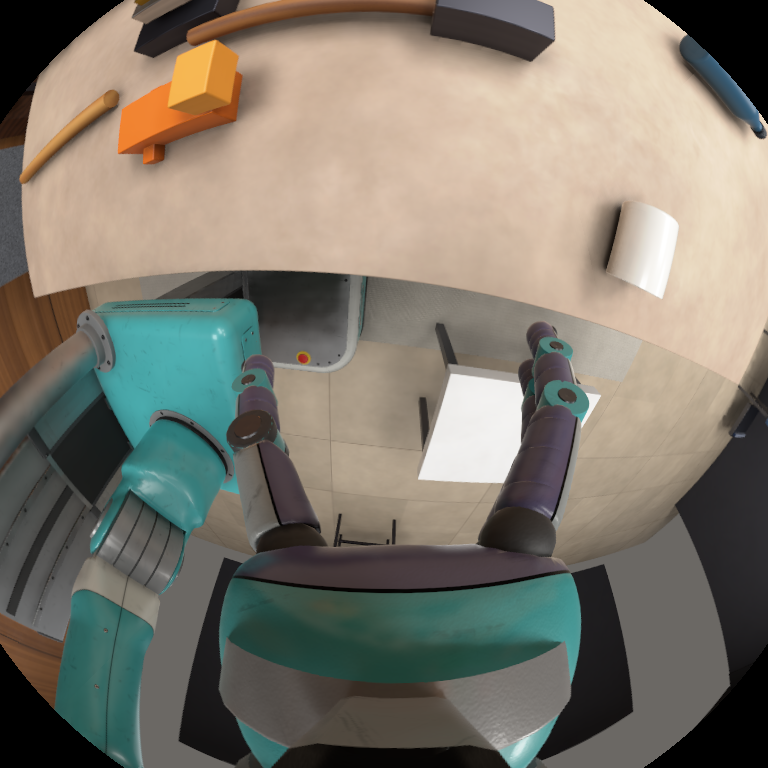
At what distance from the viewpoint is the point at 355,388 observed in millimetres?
1227

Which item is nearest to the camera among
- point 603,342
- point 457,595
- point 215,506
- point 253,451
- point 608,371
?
point 457,595

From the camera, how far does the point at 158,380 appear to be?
0.25m

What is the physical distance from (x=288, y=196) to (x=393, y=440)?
128.6cm

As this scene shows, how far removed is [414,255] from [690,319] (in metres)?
0.44

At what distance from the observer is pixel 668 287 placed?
217mm

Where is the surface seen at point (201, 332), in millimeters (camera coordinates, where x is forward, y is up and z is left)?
(218, 48, 169)

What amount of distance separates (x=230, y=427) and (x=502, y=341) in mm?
1116

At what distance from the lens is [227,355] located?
0.23 m

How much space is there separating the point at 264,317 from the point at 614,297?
2.748 ft

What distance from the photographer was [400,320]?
1025mm

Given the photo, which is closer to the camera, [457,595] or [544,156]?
[457,595]

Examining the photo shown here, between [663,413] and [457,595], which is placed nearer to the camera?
[457,595]

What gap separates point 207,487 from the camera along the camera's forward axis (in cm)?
27.4

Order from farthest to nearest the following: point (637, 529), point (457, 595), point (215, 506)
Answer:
point (637, 529), point (215, 506), point (457, 595)

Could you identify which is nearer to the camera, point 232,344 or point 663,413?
point 232,344

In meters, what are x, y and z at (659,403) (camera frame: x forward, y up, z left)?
(1.187, -0.127, -1.798)

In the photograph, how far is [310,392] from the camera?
4.112ft

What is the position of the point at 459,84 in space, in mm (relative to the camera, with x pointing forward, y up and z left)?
(139, 268, -68)

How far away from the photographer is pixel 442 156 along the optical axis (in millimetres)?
186

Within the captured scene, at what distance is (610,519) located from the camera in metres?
2.08

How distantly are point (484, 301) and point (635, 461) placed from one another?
6.354ft

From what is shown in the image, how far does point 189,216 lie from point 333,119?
0.597 feet
